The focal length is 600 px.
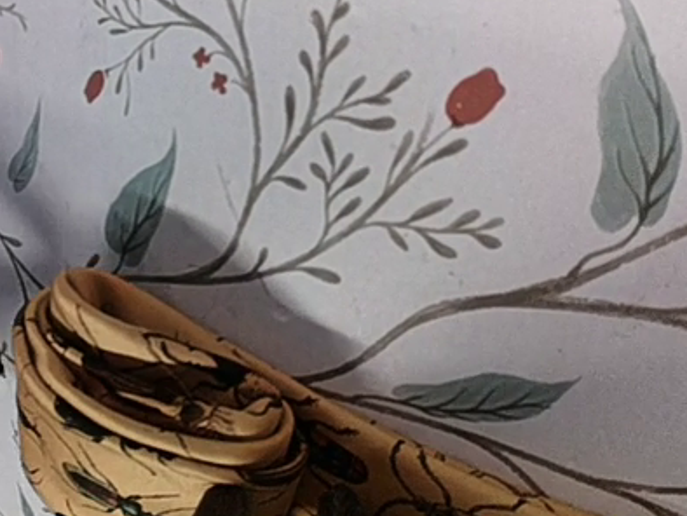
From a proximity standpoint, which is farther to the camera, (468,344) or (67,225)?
(67,225)

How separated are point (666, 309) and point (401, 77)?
51 mm

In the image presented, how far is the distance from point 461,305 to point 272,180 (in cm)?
3.8

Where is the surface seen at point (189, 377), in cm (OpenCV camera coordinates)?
(-2.5, 2.0, 9.4)

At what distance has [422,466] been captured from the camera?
0.306ft

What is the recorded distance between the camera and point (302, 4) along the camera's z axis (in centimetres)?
9.1

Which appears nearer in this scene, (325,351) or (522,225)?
(522,225)

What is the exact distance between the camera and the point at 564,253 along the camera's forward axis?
8.0cm

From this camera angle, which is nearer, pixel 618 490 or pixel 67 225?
pixel 618 490

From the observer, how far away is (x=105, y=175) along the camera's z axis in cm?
12.1

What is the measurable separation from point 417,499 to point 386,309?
3.2 centimetres

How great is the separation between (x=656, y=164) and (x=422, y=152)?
0.03 meters

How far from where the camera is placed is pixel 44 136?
0.13 m

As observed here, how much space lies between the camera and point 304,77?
0.09m

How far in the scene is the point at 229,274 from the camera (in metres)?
0.11

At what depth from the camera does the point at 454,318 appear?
0.09m

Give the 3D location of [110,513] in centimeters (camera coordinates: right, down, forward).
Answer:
(-4.2, 4.9, 10.0)

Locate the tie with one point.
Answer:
[164, 400]
